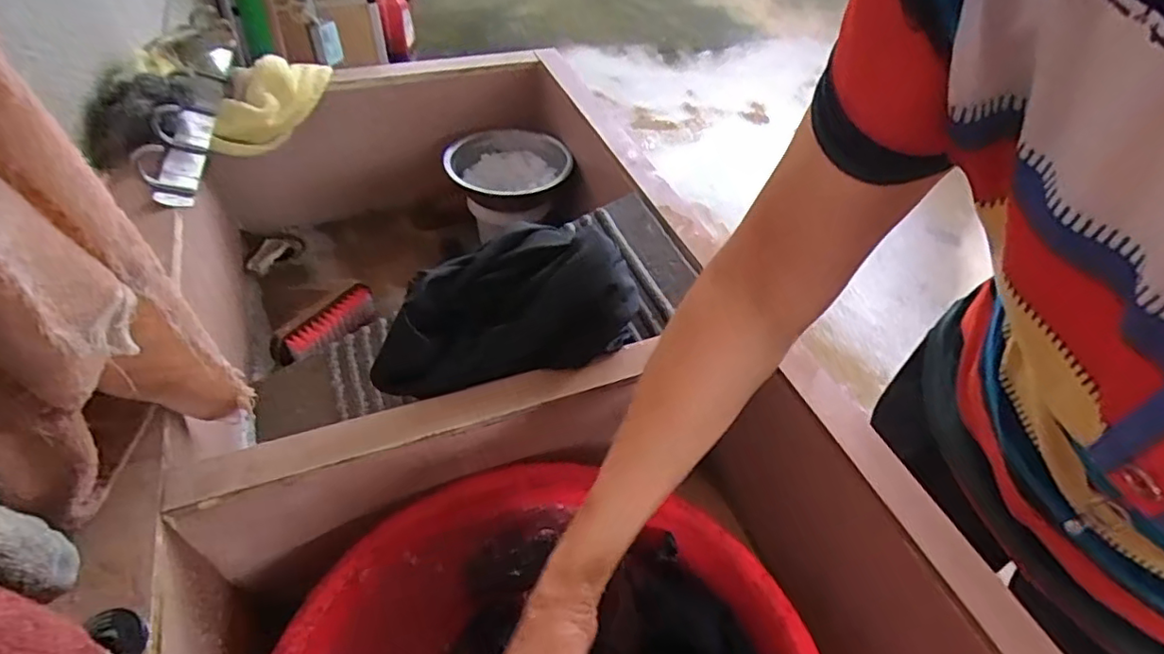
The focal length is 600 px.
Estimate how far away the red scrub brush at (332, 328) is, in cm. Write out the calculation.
Edge pixels: (278, 350), (373, 295)
Actual size across the line of sight: about 12.8 cm
Size in the image = sqrt((373 - 278)^2 + (350 - 295)^2) = 110 px
Distance = focal length * actual size / size in the image = 600 * 12.8 / 110 = 69.8 cm
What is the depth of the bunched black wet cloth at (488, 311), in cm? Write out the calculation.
Edge pixels: (377, 353), (639, 301)
Actual size across the line of sight: about 20.9 cm
Size in the image = sqrt((639 - 377)^2 + (353 - 301)^2) = 267 px
Distance = focal length * actual size / size in the image = 600 * 20.9 / 267 = 47.0 cm
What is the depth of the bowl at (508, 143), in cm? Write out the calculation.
Edge pixels: (442, 166), (575, 166)
Actual size across the line of sight: about 17.9 cm
Size in the image = 575 - 442 = 133 px
Distance = focal length * actual size / size in the image = 600 * 17.9 / 133 = 80.8 cm
